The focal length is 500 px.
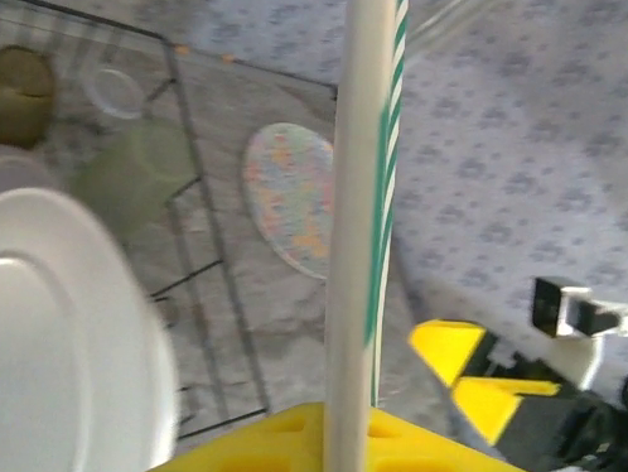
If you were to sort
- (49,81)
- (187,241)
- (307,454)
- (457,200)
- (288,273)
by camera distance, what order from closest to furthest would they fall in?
1. (307,454)
2. (49,81)
3. (187,241)
4. (288,273)
5. (457,200)

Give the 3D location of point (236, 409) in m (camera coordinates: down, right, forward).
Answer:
(0.191, -0.085, 0.543)

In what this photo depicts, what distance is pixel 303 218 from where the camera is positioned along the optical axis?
726 mm

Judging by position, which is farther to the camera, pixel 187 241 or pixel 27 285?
pixel 187 241

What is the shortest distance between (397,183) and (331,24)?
304mm

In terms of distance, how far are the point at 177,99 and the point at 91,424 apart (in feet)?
1.615

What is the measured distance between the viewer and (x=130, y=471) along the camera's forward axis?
23.4 centimetres

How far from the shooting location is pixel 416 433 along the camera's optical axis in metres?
0.075

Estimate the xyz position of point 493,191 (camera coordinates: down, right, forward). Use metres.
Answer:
(-0.073, 0.294, 0.801)

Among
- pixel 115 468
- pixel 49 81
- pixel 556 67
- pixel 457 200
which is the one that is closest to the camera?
pixel 115 468

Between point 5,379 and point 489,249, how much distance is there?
702mm

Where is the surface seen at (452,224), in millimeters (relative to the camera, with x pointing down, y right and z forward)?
(-21, 240, 853)

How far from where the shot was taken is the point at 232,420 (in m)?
0.520

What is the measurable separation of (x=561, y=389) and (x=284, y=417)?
285mm

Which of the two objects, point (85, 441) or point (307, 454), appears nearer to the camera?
point (307, 454)

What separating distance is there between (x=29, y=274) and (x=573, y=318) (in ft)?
1.170

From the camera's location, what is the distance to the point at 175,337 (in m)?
0.526

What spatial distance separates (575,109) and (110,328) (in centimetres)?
70.7

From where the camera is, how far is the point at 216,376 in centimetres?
54.1

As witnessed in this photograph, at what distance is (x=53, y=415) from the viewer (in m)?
0.267

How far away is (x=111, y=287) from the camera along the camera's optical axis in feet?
0.831

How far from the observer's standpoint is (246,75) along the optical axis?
77.2cm
